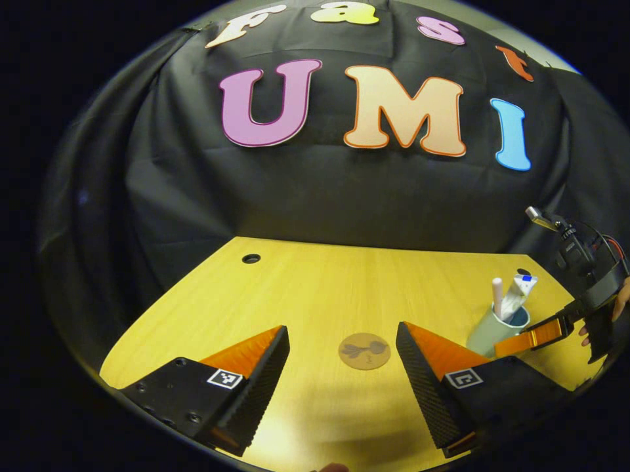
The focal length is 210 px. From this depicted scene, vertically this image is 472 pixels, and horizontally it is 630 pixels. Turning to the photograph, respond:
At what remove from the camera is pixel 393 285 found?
466 millimetres

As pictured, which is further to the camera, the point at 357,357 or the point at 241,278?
the point at 241,278

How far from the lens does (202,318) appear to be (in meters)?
0.35

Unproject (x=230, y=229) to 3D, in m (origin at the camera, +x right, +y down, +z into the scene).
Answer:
(-0.292, -0.027, 0.683)

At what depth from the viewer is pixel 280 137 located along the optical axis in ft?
1.67

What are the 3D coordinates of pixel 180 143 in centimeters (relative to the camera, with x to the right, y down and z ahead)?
(-45.8, -34.1, 52.8)

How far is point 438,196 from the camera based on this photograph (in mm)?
534

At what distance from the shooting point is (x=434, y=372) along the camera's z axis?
69 millimetres

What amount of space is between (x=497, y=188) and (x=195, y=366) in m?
0.81

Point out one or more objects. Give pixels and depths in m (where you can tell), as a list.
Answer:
- coaster [364,351]: 0.295 m
- desk [319,282]: 0.490 m
- toothbrush [497,296]
- cup [493,331]

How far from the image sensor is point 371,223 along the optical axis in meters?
0.61

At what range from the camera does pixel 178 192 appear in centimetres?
59.0

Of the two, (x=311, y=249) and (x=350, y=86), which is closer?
(x=350, y=86)

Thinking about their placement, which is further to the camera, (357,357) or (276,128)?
(276,128)

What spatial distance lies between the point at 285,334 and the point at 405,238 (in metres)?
0.58

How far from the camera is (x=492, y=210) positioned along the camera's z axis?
52.1 centimetres

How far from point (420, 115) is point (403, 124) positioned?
0.06 metres

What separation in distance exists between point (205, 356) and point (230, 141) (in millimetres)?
602
